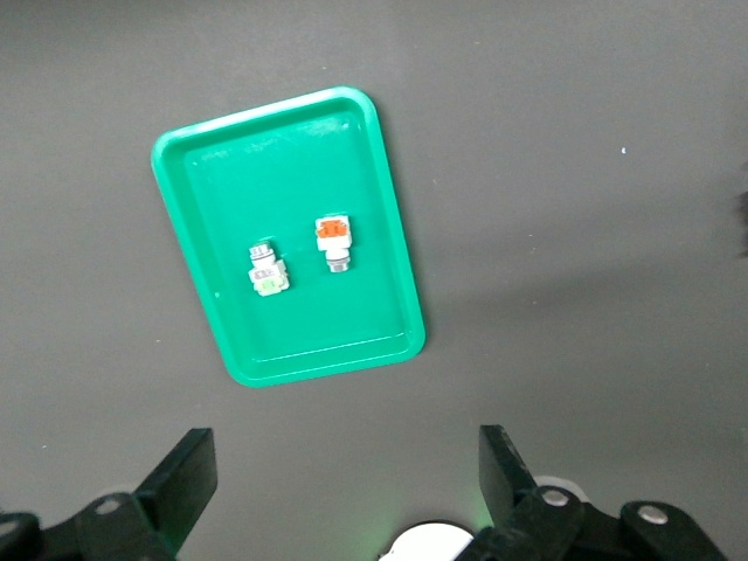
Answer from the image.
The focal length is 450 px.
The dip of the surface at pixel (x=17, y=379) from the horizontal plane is 0 deg.
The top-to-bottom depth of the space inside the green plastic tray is 0.029 metres.
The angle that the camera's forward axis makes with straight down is 18 deg.
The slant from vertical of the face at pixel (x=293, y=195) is 90 deg.
